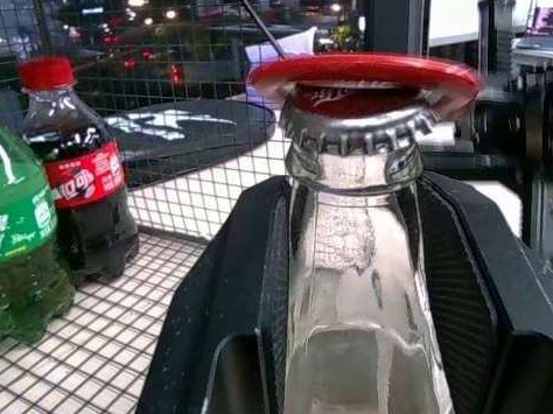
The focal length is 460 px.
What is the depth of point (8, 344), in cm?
27.2
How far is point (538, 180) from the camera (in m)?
0.164
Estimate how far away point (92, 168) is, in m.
0.294
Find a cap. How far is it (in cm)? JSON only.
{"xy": [46, 74], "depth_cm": 27.7}
